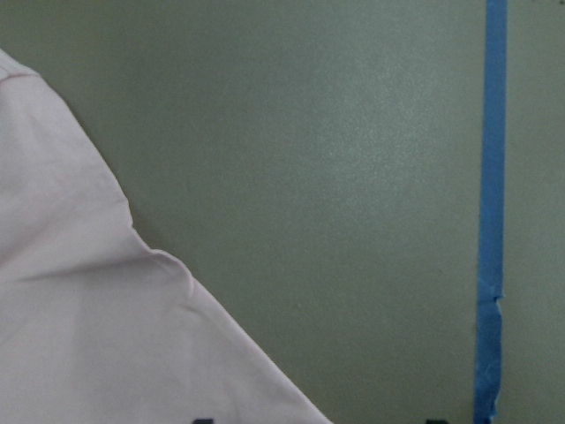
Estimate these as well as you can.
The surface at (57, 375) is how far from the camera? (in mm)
155 mm
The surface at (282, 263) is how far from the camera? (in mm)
167 mm
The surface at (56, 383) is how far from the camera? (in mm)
154 mm
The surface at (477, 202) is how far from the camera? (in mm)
175 mm
